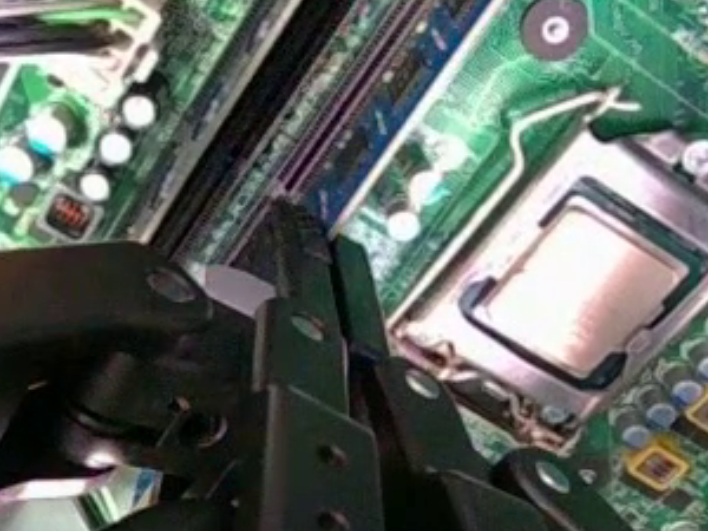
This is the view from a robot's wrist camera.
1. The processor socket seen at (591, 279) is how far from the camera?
196 mm.
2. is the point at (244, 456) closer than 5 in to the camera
yes
